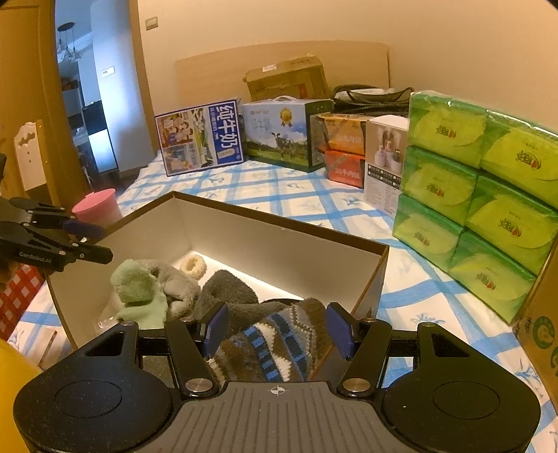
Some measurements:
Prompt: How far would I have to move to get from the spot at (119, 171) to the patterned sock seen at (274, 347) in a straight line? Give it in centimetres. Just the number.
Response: 333.9

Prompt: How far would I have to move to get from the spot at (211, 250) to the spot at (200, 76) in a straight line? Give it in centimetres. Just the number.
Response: 140.2

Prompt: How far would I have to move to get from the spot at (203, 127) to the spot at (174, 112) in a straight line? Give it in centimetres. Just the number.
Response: 11.5

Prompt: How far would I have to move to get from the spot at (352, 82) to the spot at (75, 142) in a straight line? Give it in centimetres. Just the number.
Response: 309.2

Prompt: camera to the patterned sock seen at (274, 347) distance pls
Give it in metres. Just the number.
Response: 0.226

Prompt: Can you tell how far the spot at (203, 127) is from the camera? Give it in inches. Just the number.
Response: 32.4

